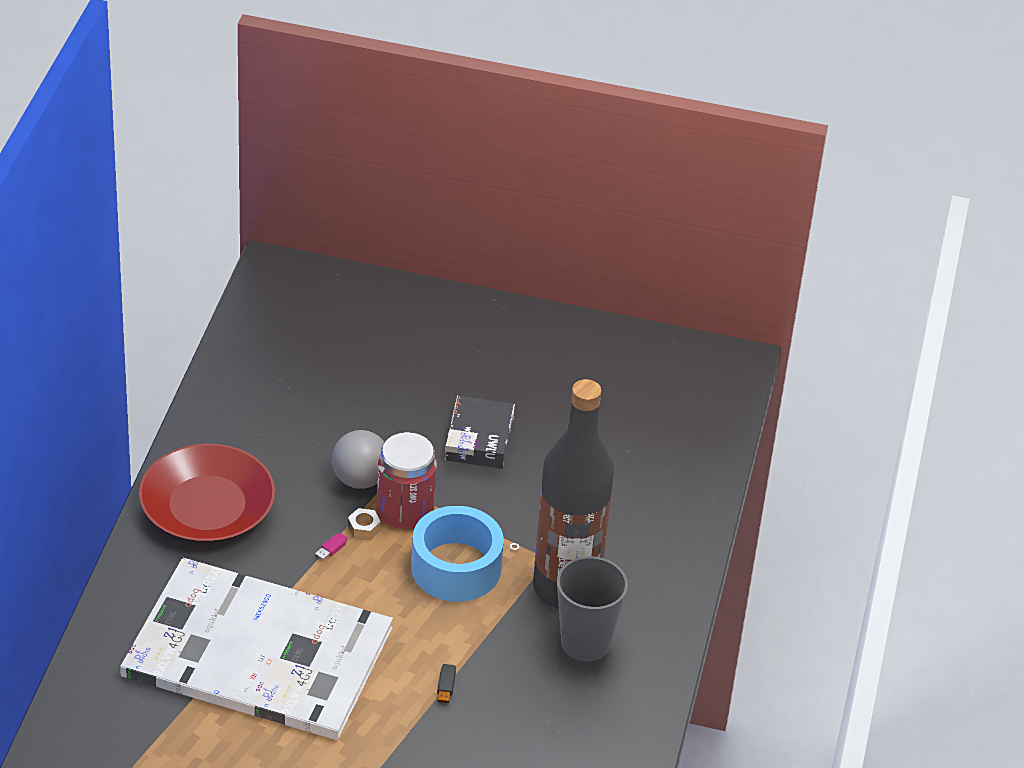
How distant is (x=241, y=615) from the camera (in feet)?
10.286

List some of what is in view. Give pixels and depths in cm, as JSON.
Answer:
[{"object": "bottle", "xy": [573, 494], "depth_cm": 306.5}]

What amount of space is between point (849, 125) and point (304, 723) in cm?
229.5

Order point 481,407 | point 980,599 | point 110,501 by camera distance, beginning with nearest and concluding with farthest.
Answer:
point 481,407 < point 110,501 < point 980,599

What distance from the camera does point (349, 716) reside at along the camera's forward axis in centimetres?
306.2

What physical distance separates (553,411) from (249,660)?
0.534m

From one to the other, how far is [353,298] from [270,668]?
2.023 feet

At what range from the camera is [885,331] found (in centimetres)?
464.5

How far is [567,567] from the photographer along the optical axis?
310.6cm

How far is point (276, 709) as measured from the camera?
3043 mm

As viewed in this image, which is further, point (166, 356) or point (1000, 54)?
point (1000, 54)

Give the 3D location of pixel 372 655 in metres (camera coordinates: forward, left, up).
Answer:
(3.104, 0.150, -0.292)

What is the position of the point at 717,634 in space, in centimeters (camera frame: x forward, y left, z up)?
(389.5, -27.7, -33.8)

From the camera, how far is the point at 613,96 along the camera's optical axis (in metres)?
3.324

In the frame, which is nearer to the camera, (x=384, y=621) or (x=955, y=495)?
(x=384, y=621)

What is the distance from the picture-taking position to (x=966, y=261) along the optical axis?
478.2 centimetres

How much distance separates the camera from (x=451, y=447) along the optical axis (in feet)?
10.925

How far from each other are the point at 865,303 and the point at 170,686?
1928 mm
